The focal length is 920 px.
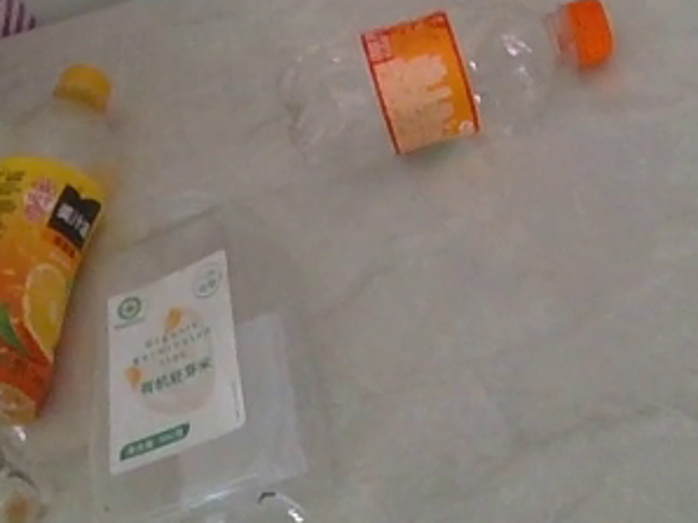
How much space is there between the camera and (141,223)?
1.669ft

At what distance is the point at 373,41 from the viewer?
0.420 meters

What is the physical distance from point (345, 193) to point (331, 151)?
3.4 cm

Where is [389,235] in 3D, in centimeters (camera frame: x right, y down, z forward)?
(1.9, -1.2, 43.5)

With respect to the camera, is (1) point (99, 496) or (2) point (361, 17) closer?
(1) point (99, 496)

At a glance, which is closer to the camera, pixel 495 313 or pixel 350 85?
pixel 495 313

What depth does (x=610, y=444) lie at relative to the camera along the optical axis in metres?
0.341

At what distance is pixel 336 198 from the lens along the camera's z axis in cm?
46.0

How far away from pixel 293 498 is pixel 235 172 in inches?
7.52

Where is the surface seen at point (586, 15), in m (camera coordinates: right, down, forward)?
(0.109, -0.113, 0.414)

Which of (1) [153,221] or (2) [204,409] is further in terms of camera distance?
(1) [153,221]

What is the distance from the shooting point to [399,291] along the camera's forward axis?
0.415 m

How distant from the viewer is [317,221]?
1.500 feet

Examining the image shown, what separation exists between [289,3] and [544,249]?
0.838ft

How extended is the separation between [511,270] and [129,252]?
21.6cm

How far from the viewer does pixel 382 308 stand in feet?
1.358

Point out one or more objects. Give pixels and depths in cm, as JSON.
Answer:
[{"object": "orange-labelled bottle", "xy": [17, 273], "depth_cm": 45.0}]

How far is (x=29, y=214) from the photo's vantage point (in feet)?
1.528
